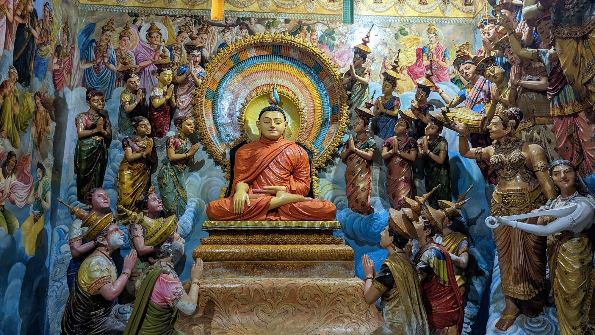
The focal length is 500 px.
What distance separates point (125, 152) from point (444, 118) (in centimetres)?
427

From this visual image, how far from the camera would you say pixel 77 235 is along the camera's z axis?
255 inches

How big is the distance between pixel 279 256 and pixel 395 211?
152cm

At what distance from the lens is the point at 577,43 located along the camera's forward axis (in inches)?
189

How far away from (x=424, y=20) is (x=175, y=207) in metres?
4.73

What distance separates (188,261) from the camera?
6781 mm

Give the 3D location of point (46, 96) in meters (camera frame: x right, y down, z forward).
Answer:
(-3.33, -0.94, 6.63)

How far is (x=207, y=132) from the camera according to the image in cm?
719

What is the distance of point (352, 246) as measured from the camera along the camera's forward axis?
6.93 metres

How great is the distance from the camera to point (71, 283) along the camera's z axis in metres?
6.54

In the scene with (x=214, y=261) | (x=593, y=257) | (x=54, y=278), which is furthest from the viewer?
(x=54, y=278)

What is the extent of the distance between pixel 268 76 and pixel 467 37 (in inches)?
124

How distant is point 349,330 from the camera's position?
4973 mm

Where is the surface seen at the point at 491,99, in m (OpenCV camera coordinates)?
(2.39, -0.84, 6.16)

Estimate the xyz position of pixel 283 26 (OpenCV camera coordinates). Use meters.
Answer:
(-0.22, -2.18, 7.71)

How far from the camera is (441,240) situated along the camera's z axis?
6.04 meters

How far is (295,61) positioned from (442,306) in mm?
4401

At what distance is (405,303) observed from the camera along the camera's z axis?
4195 millimetres

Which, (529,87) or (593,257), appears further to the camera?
(529,87)

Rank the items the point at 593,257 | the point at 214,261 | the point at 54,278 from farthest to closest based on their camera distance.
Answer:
the point at 54,278 > the point at 214,261 > the point at 593,257

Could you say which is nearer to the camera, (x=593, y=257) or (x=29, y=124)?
(x=593, y=257)

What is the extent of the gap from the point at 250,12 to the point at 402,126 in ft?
9.88
